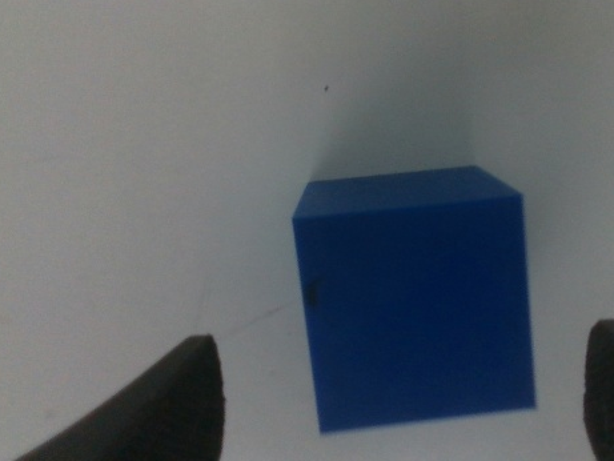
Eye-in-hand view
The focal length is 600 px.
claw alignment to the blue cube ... right: 1 mm, up: 7 mm
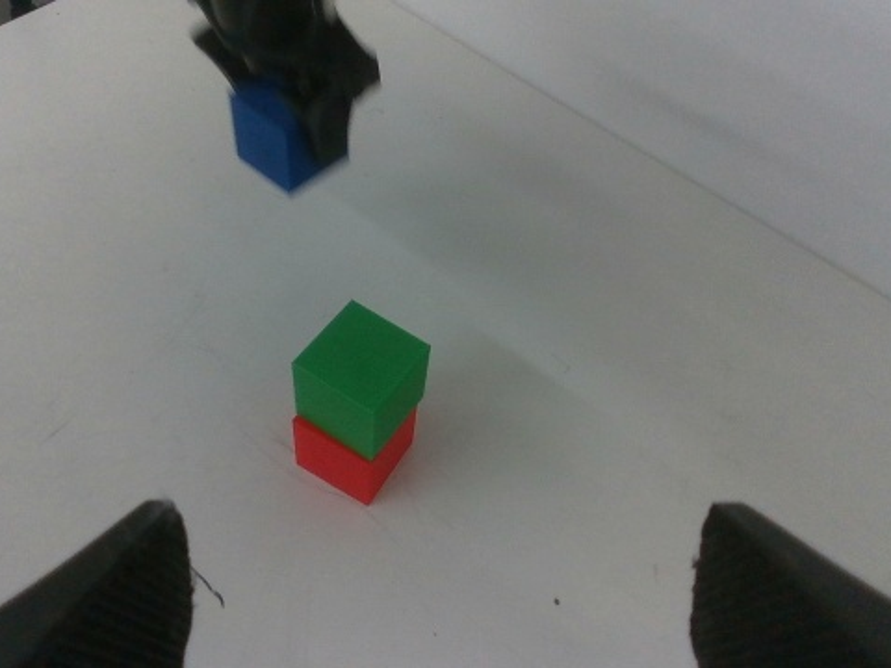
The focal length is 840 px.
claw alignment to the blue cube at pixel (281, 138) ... left: 73 mm, up: 16 mm
